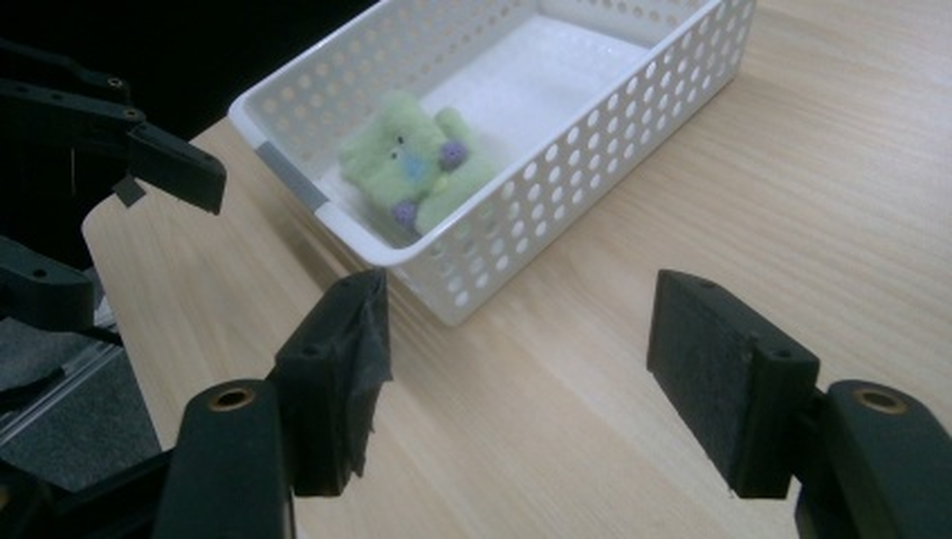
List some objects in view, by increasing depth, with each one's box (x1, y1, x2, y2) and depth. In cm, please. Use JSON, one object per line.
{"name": "green plush toy", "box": [339, 92, 494, 234], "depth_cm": 29.4}
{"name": "white plastic basket", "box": [229, 0, 754, 326], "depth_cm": 36.6}

